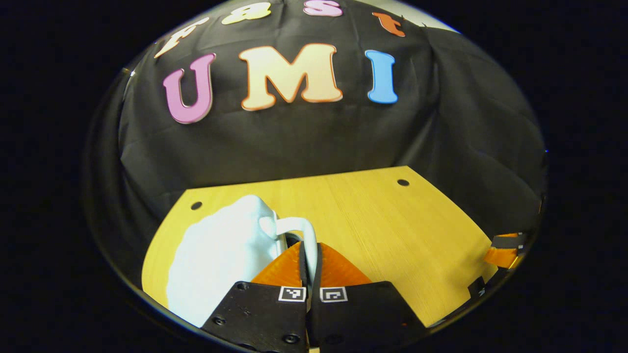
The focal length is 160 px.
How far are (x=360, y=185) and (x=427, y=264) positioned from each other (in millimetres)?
393

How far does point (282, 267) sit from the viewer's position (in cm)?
9.2

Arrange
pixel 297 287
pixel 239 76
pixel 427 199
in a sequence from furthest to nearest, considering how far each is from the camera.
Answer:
pixel 427 199, pixel 239 76, pixel 297 287

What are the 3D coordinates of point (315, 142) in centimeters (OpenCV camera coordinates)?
(0.6, -15.9, 58.2)

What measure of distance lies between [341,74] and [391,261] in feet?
2.186

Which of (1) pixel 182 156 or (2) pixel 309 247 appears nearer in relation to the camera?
(2) pixel 309 247

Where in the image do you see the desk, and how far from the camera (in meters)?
(373, 220), 0.399 meters

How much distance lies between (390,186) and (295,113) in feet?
1.522

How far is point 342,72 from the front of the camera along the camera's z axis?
1.441 feet

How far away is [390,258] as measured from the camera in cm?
28.3

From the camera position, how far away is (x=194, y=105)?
0.387m

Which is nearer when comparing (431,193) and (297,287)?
(297,287)

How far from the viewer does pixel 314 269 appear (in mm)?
97

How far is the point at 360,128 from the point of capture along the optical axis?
1.902 feet

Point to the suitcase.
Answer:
[221, 255]

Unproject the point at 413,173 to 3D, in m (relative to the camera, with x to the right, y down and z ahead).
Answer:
(0.467, -0.034, 0.631)

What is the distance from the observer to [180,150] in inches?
18.77

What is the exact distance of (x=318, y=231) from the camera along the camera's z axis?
0.380m

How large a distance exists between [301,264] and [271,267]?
0.022 m
